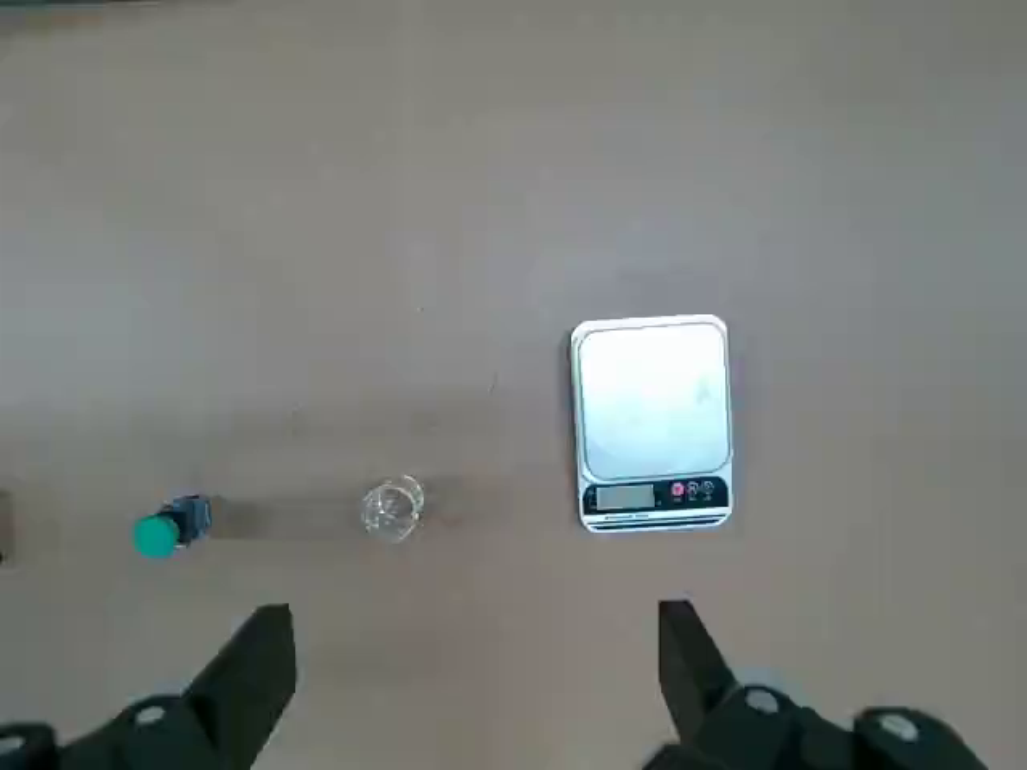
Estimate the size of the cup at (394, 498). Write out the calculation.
Actual span ≈ 6.8 cm
Edge pixels: (381, 538), (402, 475)
Span in pixels = √((402 − 381)² + (538 − 475)²) = 66 px
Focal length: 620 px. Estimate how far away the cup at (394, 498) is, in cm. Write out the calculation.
Depth = focal length × actual span / span in pixels = 620 × 6.8 / 66 = 63.9 cm
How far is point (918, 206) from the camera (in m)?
0.588
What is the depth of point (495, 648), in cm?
62.3
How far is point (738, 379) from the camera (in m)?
0.602
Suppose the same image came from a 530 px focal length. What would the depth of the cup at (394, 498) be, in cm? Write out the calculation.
Depth = focal length × actual span / span in pixels = 530 × 6.8 / 66 = 54.6 cm
